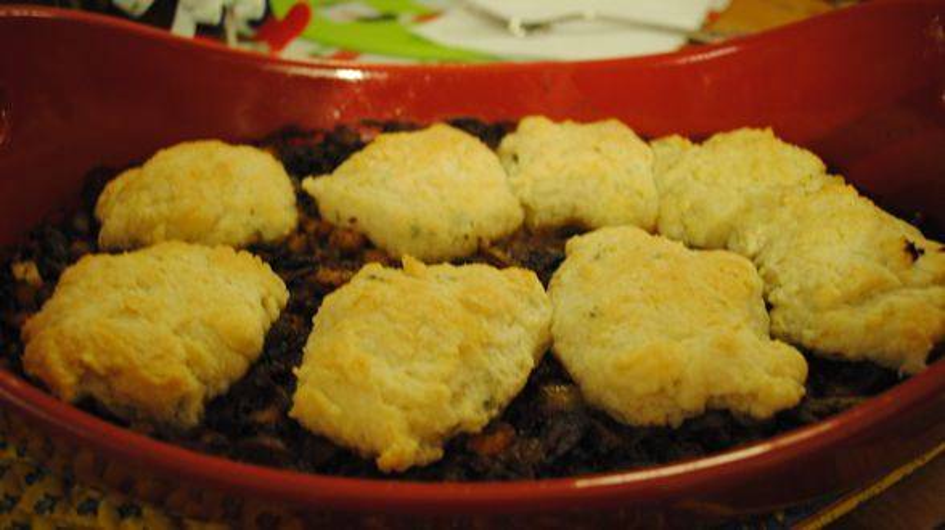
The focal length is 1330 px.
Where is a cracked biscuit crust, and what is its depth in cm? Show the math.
Pixel: (155, 328)
Edges: (23, 360), (286, 296)
Span in pixels = sqrt((286 - 23)^2 + (360 - 296)^2) = 271 px
Physical span ≈ 7.0 cm
Depth = focal length * physical span / span in pixels = 1330 * 7.0 / 271 = 34.4 cm
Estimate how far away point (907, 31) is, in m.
0.431
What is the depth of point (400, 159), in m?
0.406
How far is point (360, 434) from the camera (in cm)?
32.0
